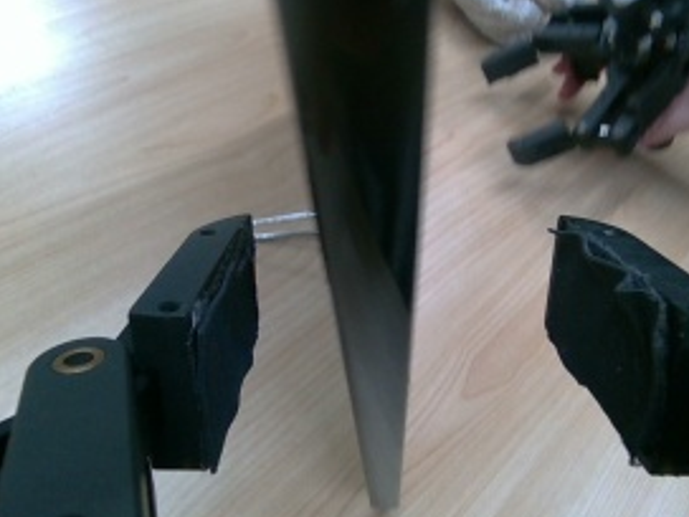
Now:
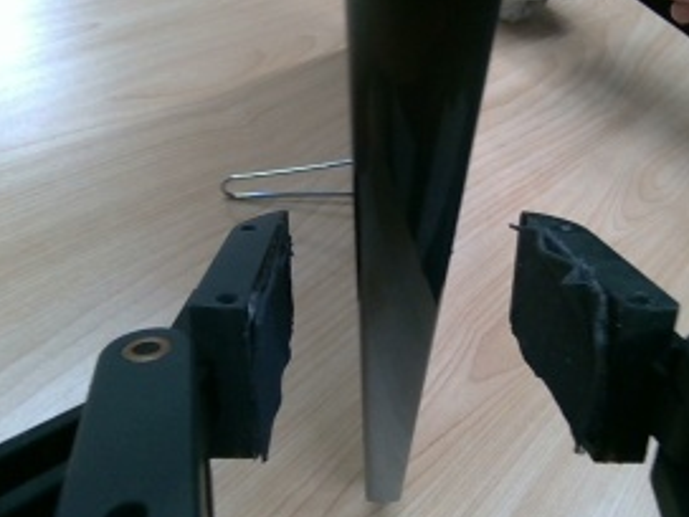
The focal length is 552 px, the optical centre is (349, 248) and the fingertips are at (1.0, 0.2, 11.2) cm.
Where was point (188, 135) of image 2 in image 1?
[212, 181]
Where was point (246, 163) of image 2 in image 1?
[263, 205]
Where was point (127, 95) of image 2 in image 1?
[157, 145]
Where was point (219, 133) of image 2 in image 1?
[238, 177]
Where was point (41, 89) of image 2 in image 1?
[82, 145]
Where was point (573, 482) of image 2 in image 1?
[551, 485]
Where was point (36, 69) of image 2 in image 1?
[76, 126]
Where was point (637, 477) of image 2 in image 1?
[612, 480]
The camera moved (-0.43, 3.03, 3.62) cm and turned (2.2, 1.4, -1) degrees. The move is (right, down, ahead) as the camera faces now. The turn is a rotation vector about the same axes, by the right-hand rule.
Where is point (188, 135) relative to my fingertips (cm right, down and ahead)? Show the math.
Match in image 1: (212, 181)
Lens distortion: small
Without the rotation = (212, 181) rotated by (-2.2, -1.4, 1) degrees = (199, 200)
Shift in y = 200 - 135 = 65 px
Pixels from centre = 200 - 248 = -48 px
Depth = (focal length * move down - pixels from centre * move ahead) / shift = (552 * 3.03 - (-48) * 3.62) / 65 = (1672.56 - (-173.76)) / 65 = 1846.32 / 65 = 28.4 cm
Right of the camera = (x - centre x) * depth / focal length = (188 - 349) * 28.4 / 552 = -8.3 cm
Down from the camera = (y - centre y) * depth / focal length = (135 - 248) * 28.4 / 552 = -5.8 cm
Offset = (right, down, depth) - fingertips = (-8.3, -5.8, 28.4) - (1.0, 0.2, 11.2) = (-9.3, -6.0, 17.2) cm
Between the fingers? no
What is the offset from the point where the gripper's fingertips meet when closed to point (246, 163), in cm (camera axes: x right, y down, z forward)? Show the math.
Match in image 1: (263, 205)
Lens distortion: small
Without the rotation = (263, 205) rotated by (-2.2, -1.4, 1) degrees = (250, 225)
Shift in y = 225 - 163 = 62 px
Pixels from centre = 225 - 248 = -23 px
Depth = (focal length * move down - pixels from centre * move ahead) / shift = (552 * 3.03 - (-23) * 3.62) / 62 = (1672.56 - (-83.26)) / 62 = 1755.82 / 62 = 28.3 cm
Right of the camera = (x - centre x) * depth / focal length = (246 - 349) * 28.3 / 552 = -5.3 cm
Down from the camera = (y - centre y) * depth / focal length = (163 - 248) * 28.3 / 552 = -4.4 cm
Offset = (right, down, depth) - fingertips = (-5.3, -4.4, 28.3) - (1.0, 0.2, 11.2) = (-6.3, -4.6, 17.1) cm
Between the fingers? no
